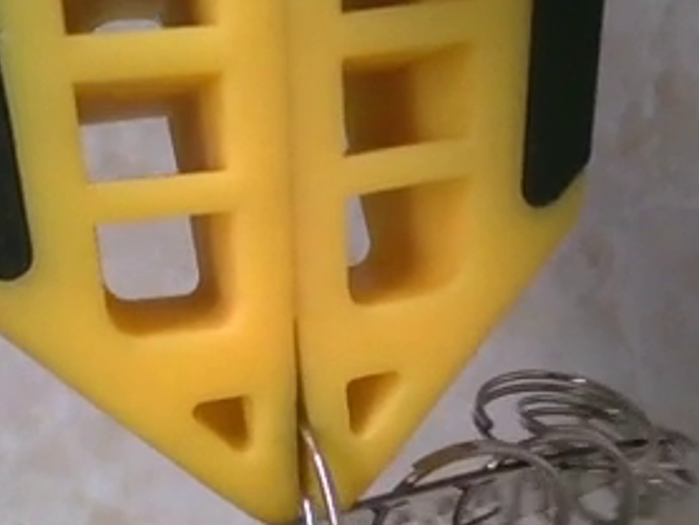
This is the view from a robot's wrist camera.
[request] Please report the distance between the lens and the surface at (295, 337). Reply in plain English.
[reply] Estimated at 87 mm.
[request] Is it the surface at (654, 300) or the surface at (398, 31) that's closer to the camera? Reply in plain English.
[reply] The closer one is the surface at (398, 31).
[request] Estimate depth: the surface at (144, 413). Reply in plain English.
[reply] I'd say 84 mm.
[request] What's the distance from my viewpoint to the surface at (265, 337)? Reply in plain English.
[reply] 84 mm from the camera.
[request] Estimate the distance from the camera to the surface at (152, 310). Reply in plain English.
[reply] Around 88 mm.
